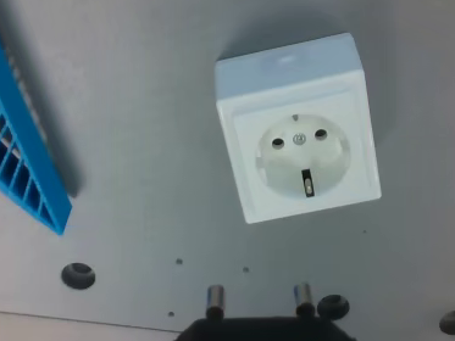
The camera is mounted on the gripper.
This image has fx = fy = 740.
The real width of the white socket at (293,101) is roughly 6.0 cm.
